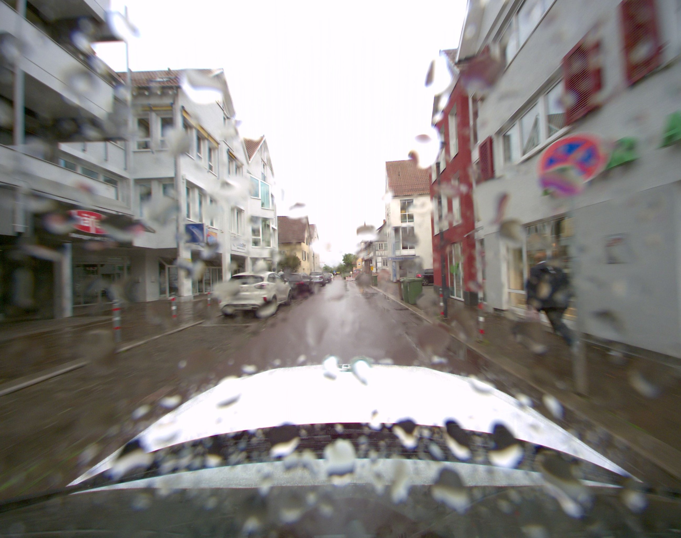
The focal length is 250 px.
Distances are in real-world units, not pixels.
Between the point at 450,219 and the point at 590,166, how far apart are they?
27.4 ft

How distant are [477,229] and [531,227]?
143cm

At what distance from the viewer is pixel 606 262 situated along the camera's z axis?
4065 mm

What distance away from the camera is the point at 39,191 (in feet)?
20.1

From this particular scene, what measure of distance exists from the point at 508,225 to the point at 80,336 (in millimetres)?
10866

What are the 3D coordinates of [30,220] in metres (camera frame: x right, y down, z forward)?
(-7.39, -1.10, 5.97)

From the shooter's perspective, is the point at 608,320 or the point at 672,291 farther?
the point at 608,320

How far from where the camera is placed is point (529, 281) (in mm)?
4462

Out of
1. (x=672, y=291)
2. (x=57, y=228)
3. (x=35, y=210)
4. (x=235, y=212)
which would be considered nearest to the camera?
(x=672, y=291)

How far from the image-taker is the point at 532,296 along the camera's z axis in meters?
4.46

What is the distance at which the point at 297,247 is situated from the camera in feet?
130

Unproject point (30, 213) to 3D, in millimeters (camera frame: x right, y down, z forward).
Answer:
(-7425, -1257, 6007)

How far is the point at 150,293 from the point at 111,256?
2660mm

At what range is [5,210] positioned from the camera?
558 centimetres

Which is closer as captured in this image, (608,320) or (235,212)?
(608,320)

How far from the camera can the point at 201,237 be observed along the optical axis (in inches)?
529

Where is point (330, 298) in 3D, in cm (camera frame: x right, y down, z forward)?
(-82, 165, 1379)

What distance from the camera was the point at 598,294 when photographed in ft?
13.9

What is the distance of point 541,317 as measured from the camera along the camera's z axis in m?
4.35

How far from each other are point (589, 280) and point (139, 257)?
1843 cm

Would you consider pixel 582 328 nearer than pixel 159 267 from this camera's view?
Yes

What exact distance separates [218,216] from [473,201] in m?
15.5

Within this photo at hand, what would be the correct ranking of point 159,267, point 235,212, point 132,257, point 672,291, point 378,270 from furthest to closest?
1. point 378,270
2. point 235,212
3. point 159,267
4. point 132,257
5. point 672,291
